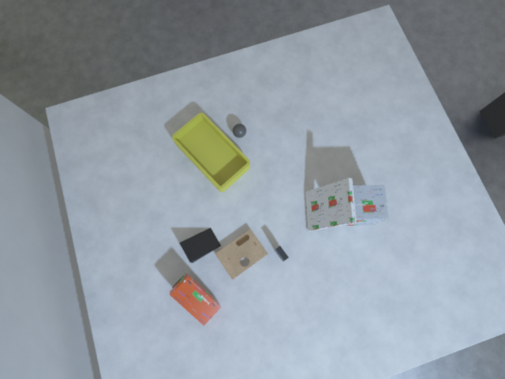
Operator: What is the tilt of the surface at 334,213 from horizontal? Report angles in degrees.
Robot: 57
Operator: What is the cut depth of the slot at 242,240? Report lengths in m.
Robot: 0.012
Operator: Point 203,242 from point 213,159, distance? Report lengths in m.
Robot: 0.246
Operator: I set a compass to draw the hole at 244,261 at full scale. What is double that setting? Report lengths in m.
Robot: 0.027
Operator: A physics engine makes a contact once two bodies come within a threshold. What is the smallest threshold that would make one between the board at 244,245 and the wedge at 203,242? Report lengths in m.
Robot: 0.010
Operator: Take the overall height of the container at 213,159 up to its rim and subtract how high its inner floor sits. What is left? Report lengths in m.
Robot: 0.034
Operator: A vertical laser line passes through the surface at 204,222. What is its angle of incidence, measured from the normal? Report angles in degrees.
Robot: 0
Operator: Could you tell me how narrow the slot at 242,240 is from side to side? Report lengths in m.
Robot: 0.018
